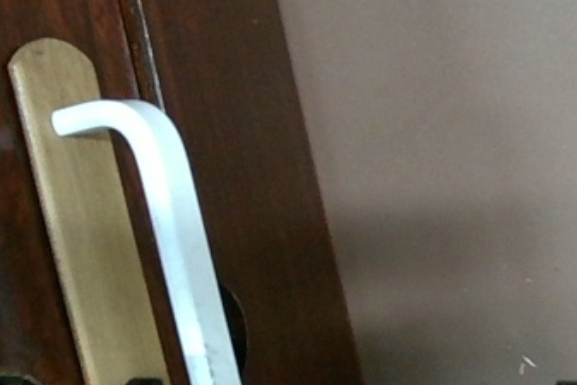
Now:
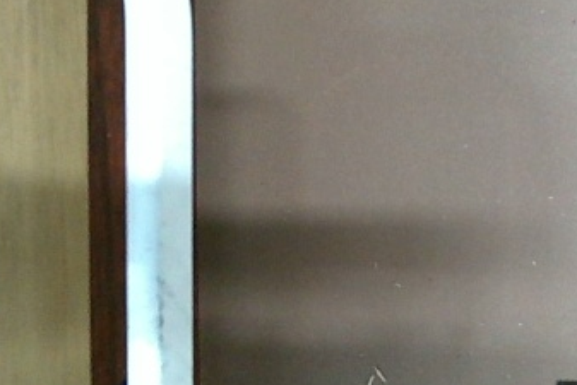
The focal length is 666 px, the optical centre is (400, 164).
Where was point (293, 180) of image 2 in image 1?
[415, 207]
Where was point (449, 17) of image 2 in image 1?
[525, 37]
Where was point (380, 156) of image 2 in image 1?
[489, 170]
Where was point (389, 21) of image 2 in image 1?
[472, 51]
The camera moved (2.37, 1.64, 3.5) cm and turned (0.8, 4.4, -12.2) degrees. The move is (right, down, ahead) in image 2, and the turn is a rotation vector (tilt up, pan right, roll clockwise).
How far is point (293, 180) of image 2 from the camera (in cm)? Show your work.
In image 1: (415, 207)
Lens distortion: small
Without the rotation = (415, 207) rotated by (-0.8, -4.4, 12.2) degrees = (354, 213)
Shift in x = 354 - 293 = 61 px
Pixels from centre = 354 - 400 = -46 px
Depth = (focal length * move right - pixels from centre * move ahead) / shift = (666 * 2.37 - (-46) * 3.5) / 61 = (1578.42 - (-161)) / 61 = 1739.42 / 61 = 28.5 cm
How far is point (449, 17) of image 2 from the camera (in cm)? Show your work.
In image 1: (525, 37)
Lens distortion: small
Without the rotation = (525, 37) rotated by (-0.8, -4.4, 12.2) degrees = (495, 72)
Shift in y = 72 - 17 = 55 px
Pixels from centre = 72 - 164 = -92 px
Depth = (focal length * move down - pixels from centre * move ahead) / shift = (666 * 1.64 - (-92) * 3.5) / 55 = (1092.24 - (-322)) / 55 = 1414.24 / 55 = 25.7 cm
